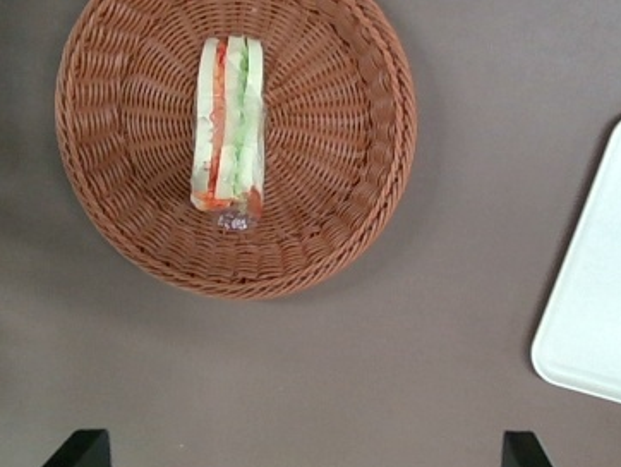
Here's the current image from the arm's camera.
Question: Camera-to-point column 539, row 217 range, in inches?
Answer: 23.0 inches

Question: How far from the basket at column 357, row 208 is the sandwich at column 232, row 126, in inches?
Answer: 5.2 inches

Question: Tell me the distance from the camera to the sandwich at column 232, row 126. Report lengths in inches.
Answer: 19.8 inches

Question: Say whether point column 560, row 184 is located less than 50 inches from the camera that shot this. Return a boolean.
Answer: True

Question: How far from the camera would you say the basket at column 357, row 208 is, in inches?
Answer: 22.3 inches

